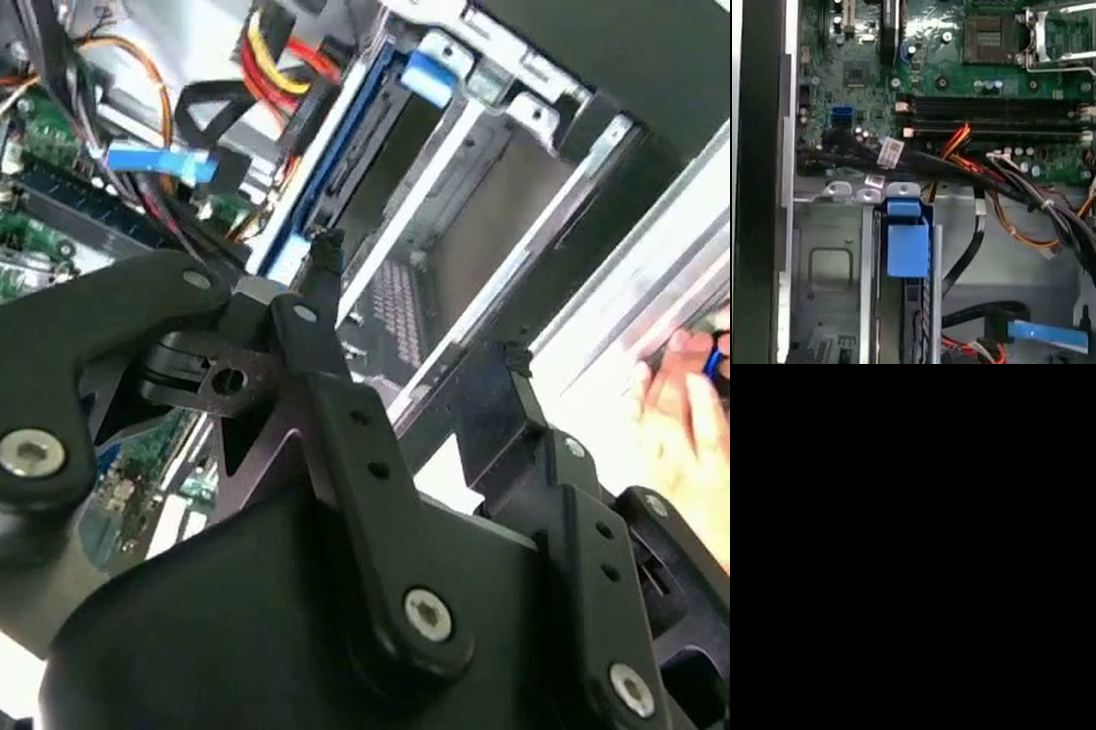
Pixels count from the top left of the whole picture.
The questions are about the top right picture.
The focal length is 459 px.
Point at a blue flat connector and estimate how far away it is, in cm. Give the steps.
Location: (1049, 335)
Opposite edges: (1006, 329), (1088, 342)
Apparent size = √((1088 − 1006)² + (342 − 329)²) = 83 px
Physical size ≈ 3.3 cm
Depth = focal length × physical size / apparent size = 459 × 3.3 / 83 = 18.2 cm
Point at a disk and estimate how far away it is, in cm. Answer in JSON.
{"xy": [904, 251], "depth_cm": 23.4}
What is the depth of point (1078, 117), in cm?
36.4
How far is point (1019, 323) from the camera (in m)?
0.20
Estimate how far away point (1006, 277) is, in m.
0.39
